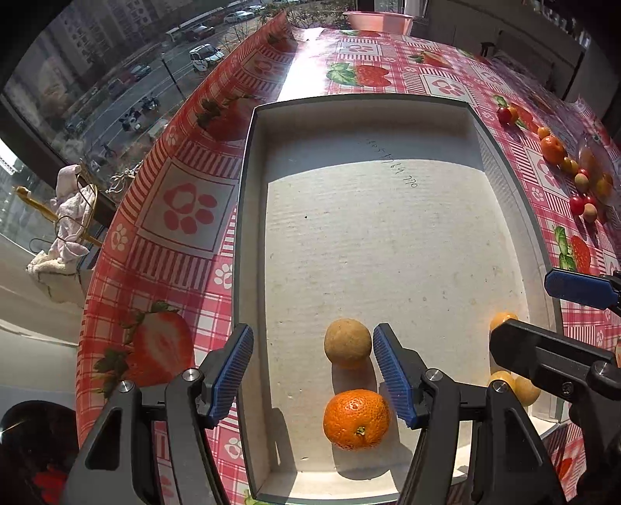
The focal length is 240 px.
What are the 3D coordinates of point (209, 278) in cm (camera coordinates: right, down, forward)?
(-7.6, 0.9, 16.5)

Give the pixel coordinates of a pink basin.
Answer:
[374, 20]

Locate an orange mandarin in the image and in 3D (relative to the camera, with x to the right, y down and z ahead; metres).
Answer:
[356,419], at (0.021, 0.075, 0.098)

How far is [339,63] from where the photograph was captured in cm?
25.7

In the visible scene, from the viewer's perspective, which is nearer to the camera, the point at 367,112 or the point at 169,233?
the point at 169,233

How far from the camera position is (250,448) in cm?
9.8

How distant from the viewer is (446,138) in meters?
0.183

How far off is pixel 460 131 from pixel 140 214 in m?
0.295

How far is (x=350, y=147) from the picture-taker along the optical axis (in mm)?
186

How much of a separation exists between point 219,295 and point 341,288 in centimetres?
8.6

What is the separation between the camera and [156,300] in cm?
14.8

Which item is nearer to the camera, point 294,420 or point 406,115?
point 294,420

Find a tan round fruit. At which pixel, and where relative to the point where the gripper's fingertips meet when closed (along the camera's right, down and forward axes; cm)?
[347,342], offset (1.8, 0.4, -1.3)

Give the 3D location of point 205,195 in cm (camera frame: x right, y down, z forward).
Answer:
(-9.0, -5.9, 18.1)

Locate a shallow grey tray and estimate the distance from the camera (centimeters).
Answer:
[248, 217], 15.4 centimeters

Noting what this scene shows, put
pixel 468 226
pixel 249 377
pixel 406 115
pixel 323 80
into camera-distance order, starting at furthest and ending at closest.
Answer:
pixel 323 80
pixel 406 115
pixel 468 226
pixel 249 377

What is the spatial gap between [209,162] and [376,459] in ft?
0.871

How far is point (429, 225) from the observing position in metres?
0.156

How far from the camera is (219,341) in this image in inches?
5.90

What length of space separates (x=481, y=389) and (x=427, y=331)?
71 mm

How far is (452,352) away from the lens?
0.128 metres
